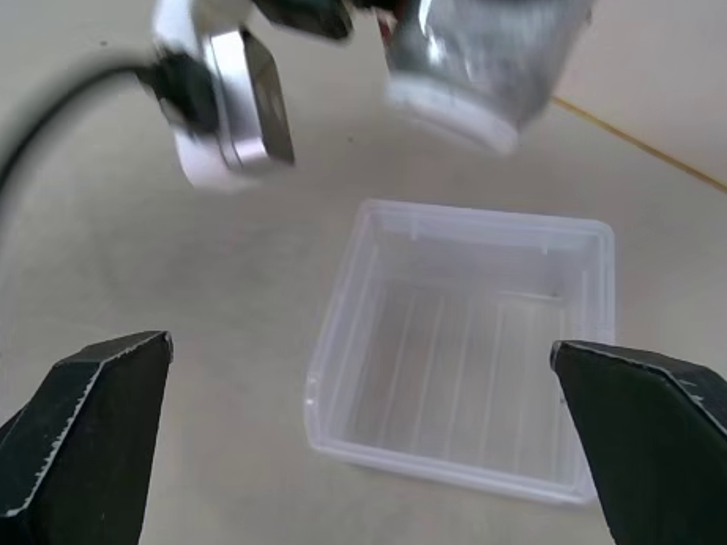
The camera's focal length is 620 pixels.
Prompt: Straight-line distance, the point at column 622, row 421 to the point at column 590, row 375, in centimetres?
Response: 1.1 cm

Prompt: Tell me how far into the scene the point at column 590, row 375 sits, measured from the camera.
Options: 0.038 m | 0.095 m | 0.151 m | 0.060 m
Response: 0.095 m

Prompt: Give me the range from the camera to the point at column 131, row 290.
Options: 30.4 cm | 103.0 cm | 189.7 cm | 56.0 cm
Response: 30.4 cm

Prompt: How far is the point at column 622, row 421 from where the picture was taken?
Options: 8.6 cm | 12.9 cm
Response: 8.6 cm

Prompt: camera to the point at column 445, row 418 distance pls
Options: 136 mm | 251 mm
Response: 251 mm

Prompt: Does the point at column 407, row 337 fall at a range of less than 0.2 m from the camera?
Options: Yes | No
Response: No

